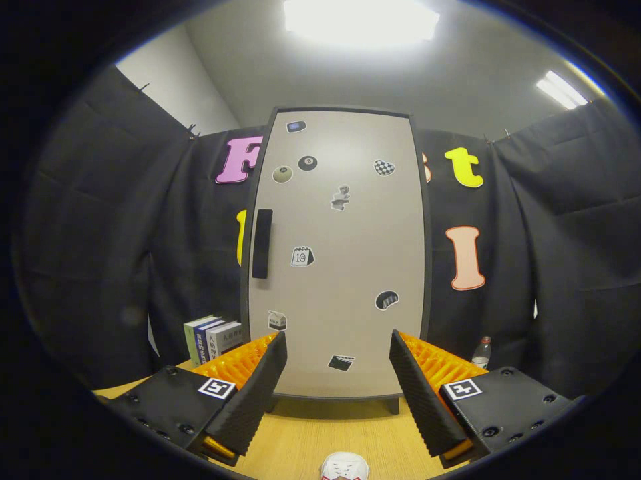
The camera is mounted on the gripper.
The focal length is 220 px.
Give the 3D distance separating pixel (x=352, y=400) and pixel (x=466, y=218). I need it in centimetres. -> 91.9 cm or so.
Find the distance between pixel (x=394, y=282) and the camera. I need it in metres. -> Roughly 0.402 m from the viewpoint.
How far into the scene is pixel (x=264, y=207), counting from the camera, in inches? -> Depth: 17.3 in.
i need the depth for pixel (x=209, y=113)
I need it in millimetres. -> I'd say 1525 mm.
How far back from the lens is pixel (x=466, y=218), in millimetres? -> Its depth is about 822 mm.
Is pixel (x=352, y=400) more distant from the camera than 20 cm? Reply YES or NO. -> YES
